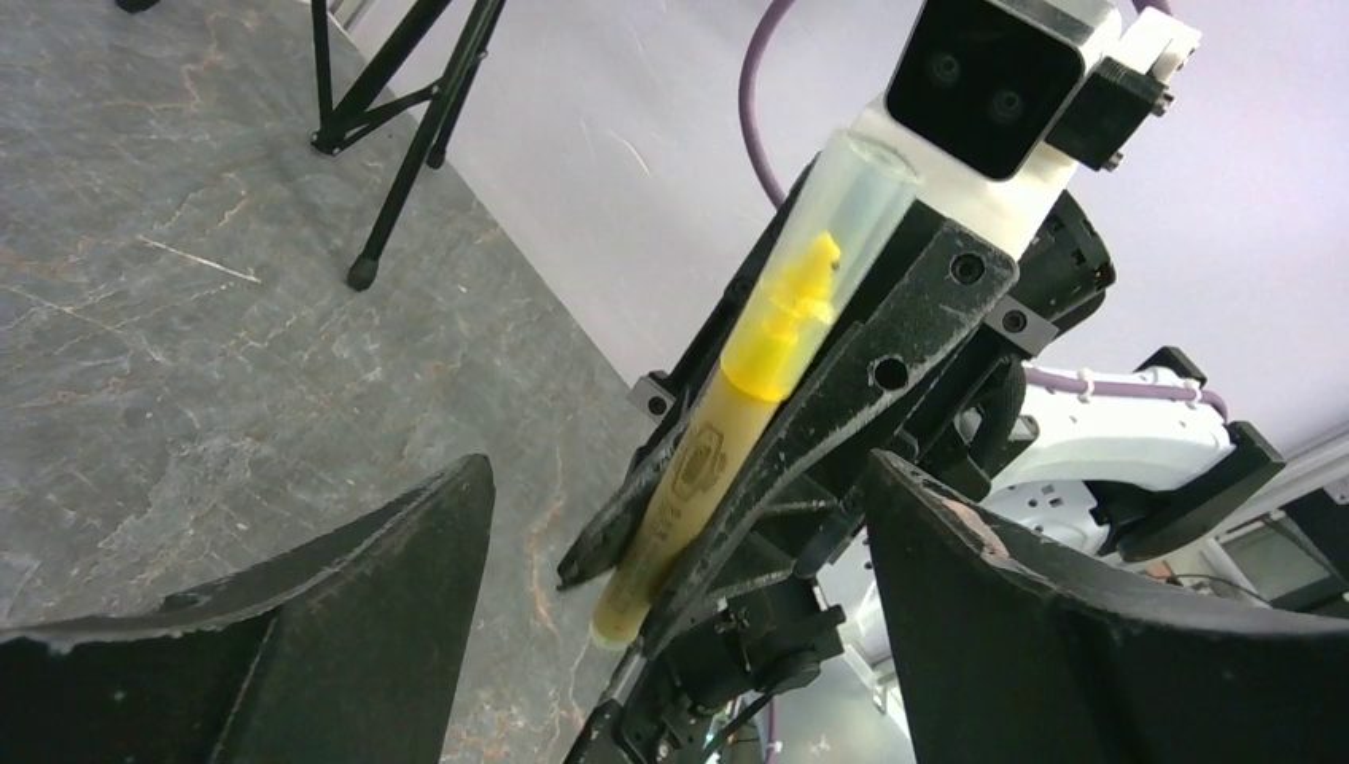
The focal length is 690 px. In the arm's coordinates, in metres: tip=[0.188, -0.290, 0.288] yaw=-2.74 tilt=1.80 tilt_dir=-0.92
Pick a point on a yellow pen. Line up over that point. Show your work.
Yellow pen: pixel (859, 190)
Spot straight below the gripper: below the image
Offset right in the image ≈ -0.034 m
Offset up in the image ≈ -0.033 m (measured in the arm's xy plane; from this camera angle, the point appears above the landing spot)
Image right, in the arm's axes = (cos(yaw), sin(yaw)) = (cos(-2.74), sin(-2.74)) = (-0.920, -0.391)
Image up, in the arm's axes = (-sin(yaw), cos(yaw)) = (0.391, -0.920)
Move = offset right × image right + offset up × image up = -0.034 × (-0.920, -0.391) + (-0.033) × (0.391, -0.920) = (0.018, 0.044) m
New position = tip + move = (0.188, -0.290) + (0.018, 0.044) = (0.206, -0.246) m
Length of the move = √(0.018² + 0.044²) = 0.048 m
Lined up before moving (within 0.02 m)? 0.048 ≥ 0.02, so no
